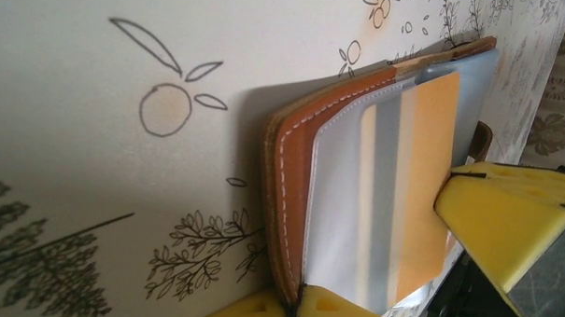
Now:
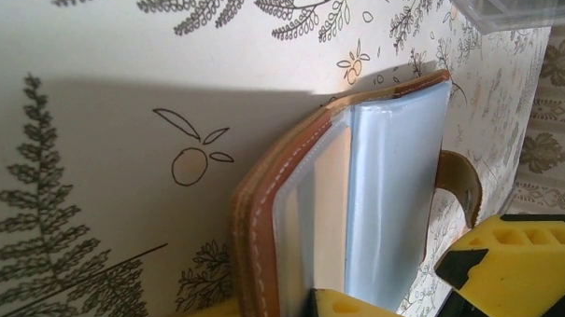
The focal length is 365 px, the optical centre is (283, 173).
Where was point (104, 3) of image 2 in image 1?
out of view
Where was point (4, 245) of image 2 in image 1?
out of view
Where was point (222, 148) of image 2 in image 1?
[212, 90]
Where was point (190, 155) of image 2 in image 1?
[166, 93]
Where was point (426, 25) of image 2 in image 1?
out of view
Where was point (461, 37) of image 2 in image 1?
out of view
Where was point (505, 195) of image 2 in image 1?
hidden
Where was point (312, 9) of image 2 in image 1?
out of view
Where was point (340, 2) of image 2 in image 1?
out of view
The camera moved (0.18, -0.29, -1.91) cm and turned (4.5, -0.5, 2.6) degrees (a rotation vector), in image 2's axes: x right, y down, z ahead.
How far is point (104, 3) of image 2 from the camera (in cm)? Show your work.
Same point in image 1: out of view, so can't triangulate
Depth by eye: about 5.3 cm
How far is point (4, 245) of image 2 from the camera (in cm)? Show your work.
Same point in image 1: out of view, so can't triangulate
Depth by eye: about 5.0 cm
